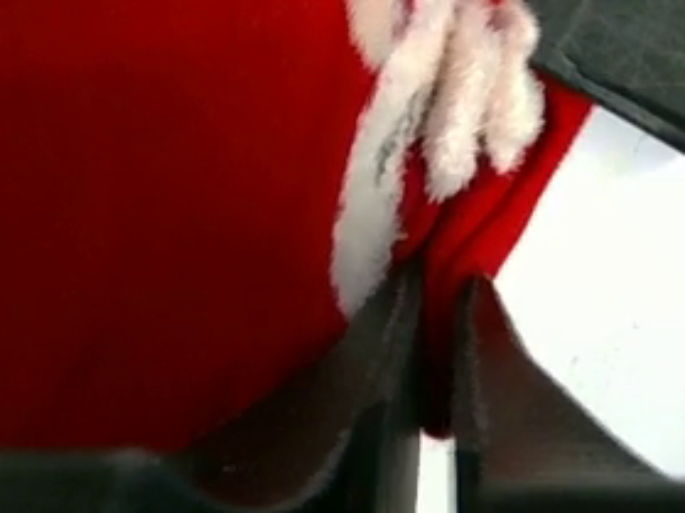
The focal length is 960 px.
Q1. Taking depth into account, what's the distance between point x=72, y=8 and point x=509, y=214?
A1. 76 millimeters

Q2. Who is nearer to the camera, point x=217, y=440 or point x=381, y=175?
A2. point x=217, y=440

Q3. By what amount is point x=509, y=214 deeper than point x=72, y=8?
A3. 52 millimeters

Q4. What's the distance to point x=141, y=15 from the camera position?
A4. 104 millimeters

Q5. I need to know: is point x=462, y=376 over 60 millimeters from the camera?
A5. yep

